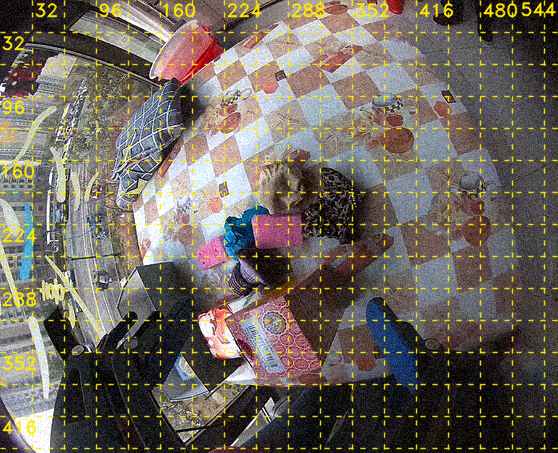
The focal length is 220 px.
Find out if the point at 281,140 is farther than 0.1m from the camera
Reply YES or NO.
YES

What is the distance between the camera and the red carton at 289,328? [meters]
0.173m

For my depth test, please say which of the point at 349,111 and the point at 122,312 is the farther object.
the point at 122,312

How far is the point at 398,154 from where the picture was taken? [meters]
0.256m

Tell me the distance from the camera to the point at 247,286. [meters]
0.308m

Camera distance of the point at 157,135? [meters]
0.355m

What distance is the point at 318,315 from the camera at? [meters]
0.209m

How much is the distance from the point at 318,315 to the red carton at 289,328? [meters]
0.048m

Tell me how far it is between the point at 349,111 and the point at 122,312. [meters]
0.669m

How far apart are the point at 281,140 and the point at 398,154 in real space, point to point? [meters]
0.184m

